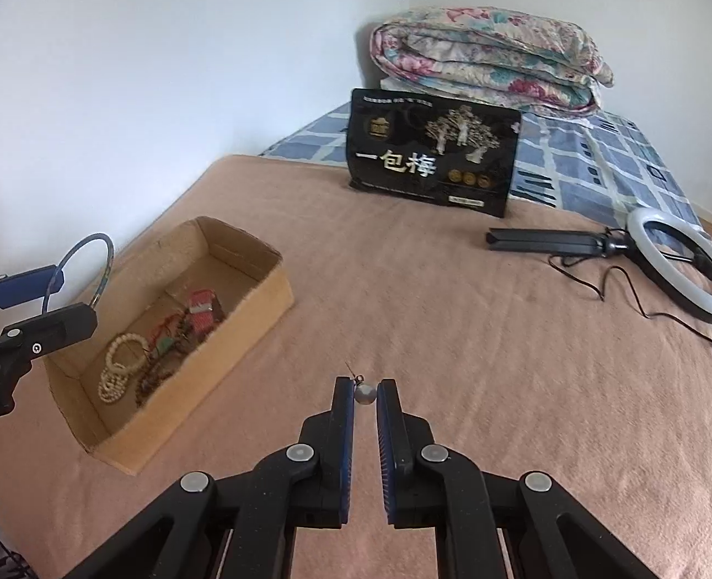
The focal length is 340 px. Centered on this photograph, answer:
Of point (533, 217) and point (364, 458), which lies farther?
point (533, 217)

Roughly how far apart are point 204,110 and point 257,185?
20.2 centimetres

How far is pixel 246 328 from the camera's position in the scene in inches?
11.79

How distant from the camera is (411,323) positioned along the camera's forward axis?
326mm

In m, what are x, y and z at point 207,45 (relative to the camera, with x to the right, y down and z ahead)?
(-0.278, -0.456, 0.467)

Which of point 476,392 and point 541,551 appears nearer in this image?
point 541,551

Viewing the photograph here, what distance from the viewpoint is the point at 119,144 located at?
0.406m

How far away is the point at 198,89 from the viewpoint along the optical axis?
499 mm

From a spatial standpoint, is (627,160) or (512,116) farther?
(627,160)

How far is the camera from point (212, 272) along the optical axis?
15.43 inches

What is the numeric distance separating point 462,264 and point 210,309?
27.3 cm

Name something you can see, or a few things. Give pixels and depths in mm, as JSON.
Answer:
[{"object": "box", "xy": [224, 355], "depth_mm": 287}, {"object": "small silver bead earring", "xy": [365, 393], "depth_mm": 126}]

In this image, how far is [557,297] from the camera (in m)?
0.333

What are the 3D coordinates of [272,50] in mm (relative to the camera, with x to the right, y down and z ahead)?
(-190, -541, 613)

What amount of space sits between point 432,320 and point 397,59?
0.925 metres

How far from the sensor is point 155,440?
23.8cm

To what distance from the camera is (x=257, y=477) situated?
0.068m

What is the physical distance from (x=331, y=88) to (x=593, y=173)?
0.729 meters
